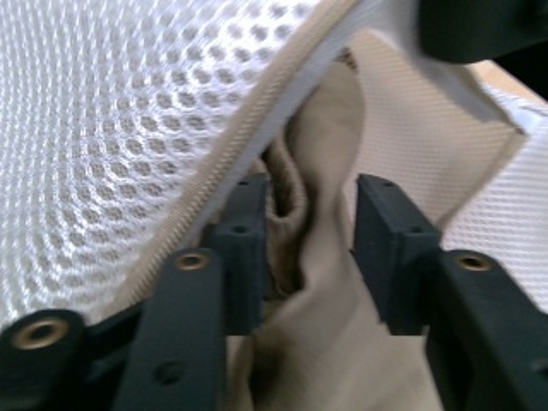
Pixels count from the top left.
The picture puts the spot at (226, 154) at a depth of 11.0 cm.
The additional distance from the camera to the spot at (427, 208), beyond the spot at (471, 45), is 15.4 cm.
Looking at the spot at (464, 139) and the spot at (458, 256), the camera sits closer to the spot at (458, 256).
